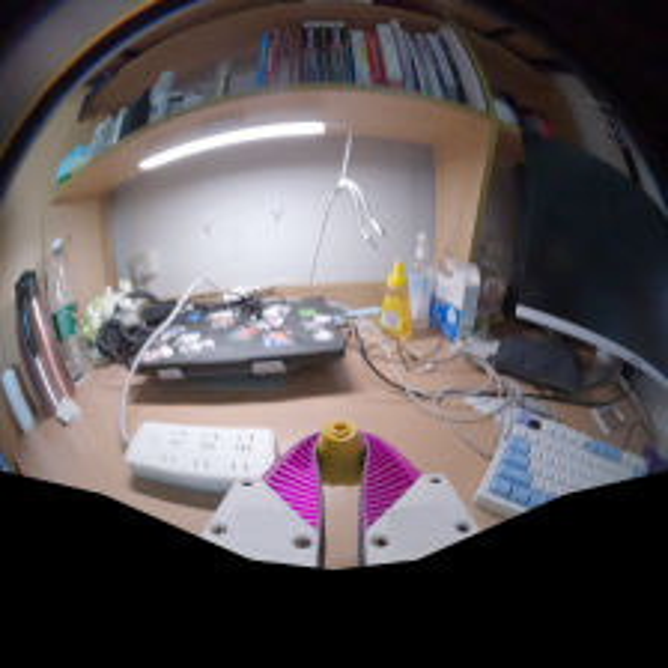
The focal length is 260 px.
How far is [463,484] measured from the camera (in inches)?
8.19

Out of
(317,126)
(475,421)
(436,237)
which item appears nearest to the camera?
(475,421)

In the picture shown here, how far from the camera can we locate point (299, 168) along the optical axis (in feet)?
2.074

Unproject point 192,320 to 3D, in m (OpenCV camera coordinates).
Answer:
(-0.285, -0.025, 0.469)

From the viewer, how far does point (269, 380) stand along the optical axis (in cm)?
38.9

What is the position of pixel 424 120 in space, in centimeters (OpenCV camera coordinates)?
(17.2, -40.4, 34.4)

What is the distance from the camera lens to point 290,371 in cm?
41.6

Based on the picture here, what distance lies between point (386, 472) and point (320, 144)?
788 mm

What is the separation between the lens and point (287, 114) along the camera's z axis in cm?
33.7

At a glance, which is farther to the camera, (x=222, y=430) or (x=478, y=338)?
(x=478, y=338)

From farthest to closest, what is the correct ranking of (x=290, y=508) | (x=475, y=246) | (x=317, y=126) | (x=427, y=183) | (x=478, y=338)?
1. (x=427, y=183)
2. (x=478, y=338)
3. (x=475, y=246)
4. (x=317, y=126)
5. (x=290, y=508)

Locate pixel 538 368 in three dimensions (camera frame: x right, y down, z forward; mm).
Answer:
(337, 58, 330)

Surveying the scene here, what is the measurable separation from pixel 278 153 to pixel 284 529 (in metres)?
0.806

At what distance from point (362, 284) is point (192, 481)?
21.28 inches

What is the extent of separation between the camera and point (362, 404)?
1.116 feet

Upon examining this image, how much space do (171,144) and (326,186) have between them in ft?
1.483

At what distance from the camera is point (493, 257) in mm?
490

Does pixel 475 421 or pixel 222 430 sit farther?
pixel 475 421

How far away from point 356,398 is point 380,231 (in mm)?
242

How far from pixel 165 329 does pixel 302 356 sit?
0.988ft

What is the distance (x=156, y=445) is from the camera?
0.711 feet

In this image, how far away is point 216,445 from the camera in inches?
9.12

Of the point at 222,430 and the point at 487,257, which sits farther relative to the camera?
the point at 487,257
